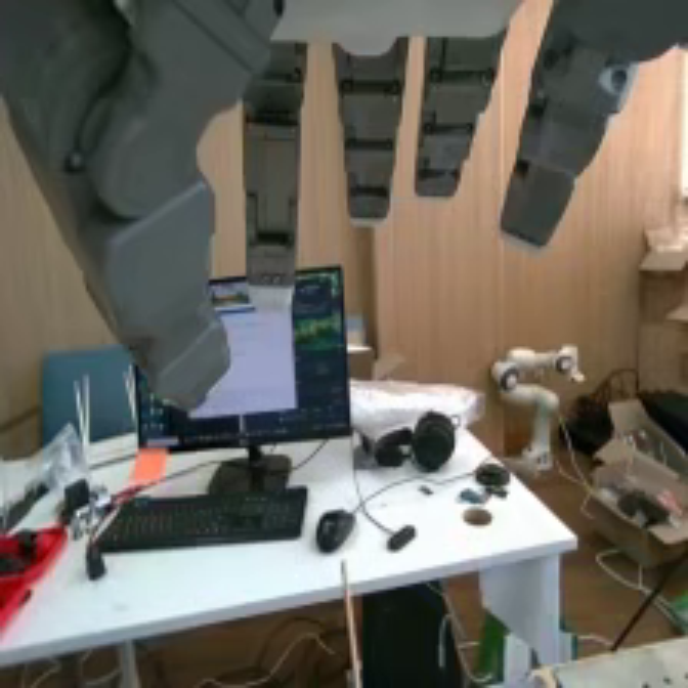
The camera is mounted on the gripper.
[INFO] more remote of the spot at [327, 99] and the spot at [308, 532]: the spot at [327, 99]
[INFO] camera depth of the spot at [668, 195]: 3.09m
[INFO] depth to the spot at [517, 62]: 2.73m
[INFO] the spot at [425, 204]–the spot at [517, 62] distance: 0.96m
[INFO] the spot at [517, 354] camera distance: 2.64m
[INFO] the spot at [425, 204] camera depth: 2.64m
[INFO] estimated depth of the spot at [437, 290]: 2.71m
